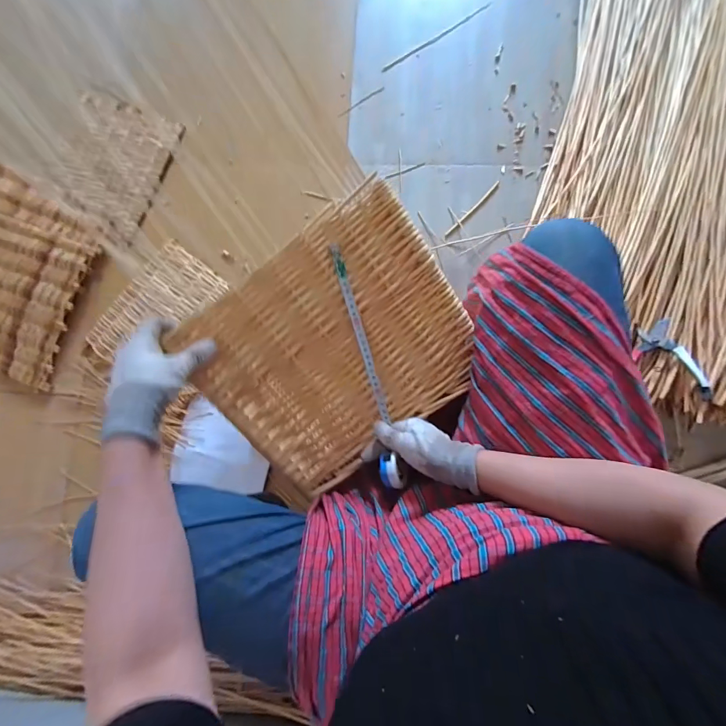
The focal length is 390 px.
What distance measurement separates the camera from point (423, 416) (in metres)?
0.56

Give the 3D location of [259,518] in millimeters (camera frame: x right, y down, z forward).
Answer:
(-126, 190, 473)

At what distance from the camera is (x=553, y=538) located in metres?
0.35

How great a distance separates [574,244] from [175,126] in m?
1.00

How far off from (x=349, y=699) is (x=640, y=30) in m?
1.29

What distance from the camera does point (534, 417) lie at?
44.3cm

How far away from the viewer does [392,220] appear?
0.49m

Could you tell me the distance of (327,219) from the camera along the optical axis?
478 millimetres

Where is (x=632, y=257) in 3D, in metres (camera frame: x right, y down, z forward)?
(0.570, -0.225, 0.821)

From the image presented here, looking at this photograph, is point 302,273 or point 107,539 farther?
point 302,273

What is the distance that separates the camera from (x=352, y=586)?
434mm

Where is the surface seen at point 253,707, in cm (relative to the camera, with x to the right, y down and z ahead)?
(-20.2, 63.5, 71.4)

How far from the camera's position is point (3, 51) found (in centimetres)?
121.4

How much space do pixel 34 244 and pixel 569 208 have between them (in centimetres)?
121.4

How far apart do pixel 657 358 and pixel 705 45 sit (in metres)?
0.66

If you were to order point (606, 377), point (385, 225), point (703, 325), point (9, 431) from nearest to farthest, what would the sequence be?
point (606, 377), point (385, 225), point (703, 325), point (9, 431)

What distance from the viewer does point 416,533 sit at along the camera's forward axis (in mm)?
448

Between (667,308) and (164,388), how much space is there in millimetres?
909

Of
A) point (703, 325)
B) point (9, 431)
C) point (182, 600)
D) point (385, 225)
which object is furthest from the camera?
point (9, 431)

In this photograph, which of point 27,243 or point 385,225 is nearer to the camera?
point 385,225

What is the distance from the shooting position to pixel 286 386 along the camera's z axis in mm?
527

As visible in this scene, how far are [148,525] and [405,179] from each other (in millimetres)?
862

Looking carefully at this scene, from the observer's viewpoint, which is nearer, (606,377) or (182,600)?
(182,600)
